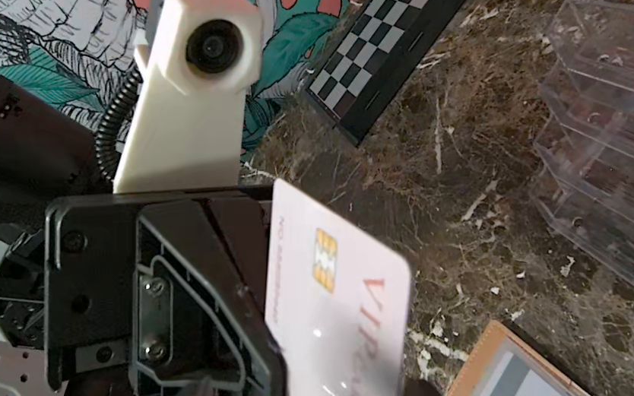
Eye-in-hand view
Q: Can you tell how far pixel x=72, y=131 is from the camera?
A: ~0.250 m.
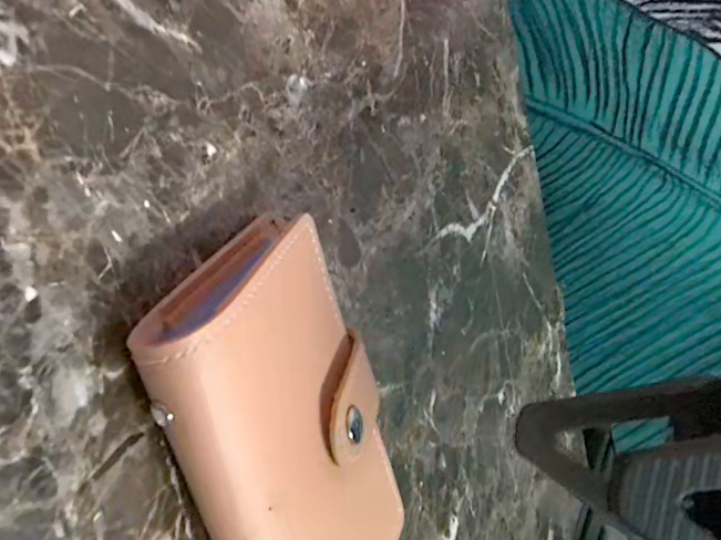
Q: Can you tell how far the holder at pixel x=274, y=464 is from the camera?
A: ~0.179 m.
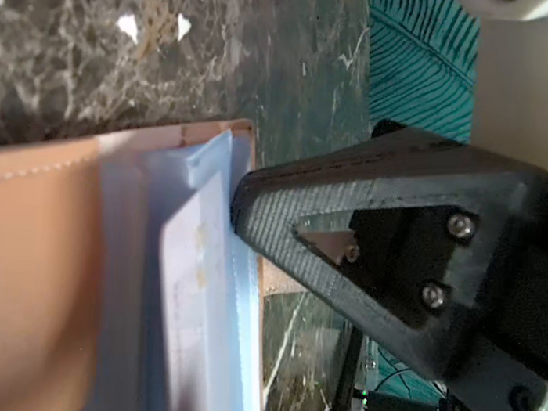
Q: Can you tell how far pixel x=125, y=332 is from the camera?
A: ~0.104 m.
